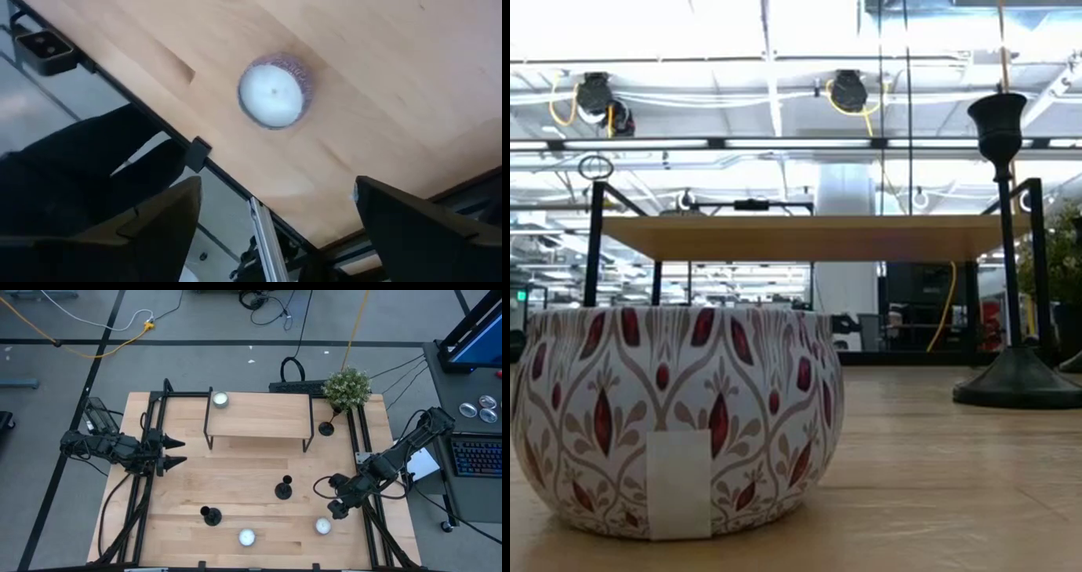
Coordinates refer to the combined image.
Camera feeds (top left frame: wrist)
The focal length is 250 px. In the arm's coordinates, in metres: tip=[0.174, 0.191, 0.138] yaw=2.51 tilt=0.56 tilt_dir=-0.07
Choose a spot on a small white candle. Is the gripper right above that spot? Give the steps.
Small white candle: at (274, 89)
Where the gripper would land: (344, 77)
Error right in the picture ≈ -0.046 m
Error up in the picture ≈ -0.008 m
Picture right, in the arm's axes = (cos(yaw), sin(yaw)) = (cos(2.51), sin(2.51)) = (-0.807, 0.590)
Picture up, in the arm's axes = (-sin(yaw), cos(yaw)) = (-0.590, -0.807)
Move = error right × picture right + error up × picture up = -0.046 × (-0.807, 0.590) + (-0.008) × (-0.590, -0.807) = (0.042, -0.021) m
New position = tip + move = (0.174, 0.191) + (0.042, -0.021) = (0.216, 0.170) m
Distance to move = √(0.042² + (-0.021)²) = 0.047 m
Lined up (within 0.02 m)? 0.047 ≥ 0.02, so no
